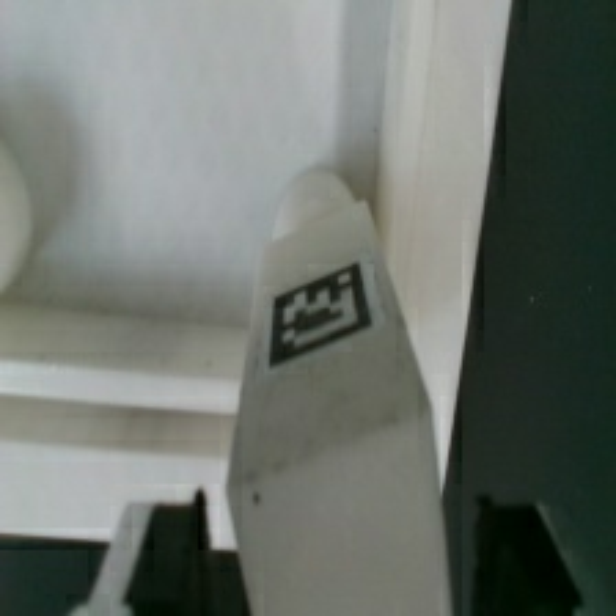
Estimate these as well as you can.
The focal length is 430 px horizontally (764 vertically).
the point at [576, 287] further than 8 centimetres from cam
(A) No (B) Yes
(B) Yes

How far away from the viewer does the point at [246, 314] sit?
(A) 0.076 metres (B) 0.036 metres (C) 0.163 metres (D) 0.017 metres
(C) 0.163 metres

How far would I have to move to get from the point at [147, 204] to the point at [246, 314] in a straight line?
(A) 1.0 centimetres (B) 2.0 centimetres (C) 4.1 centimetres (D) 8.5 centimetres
(C) 4.1 centimetres

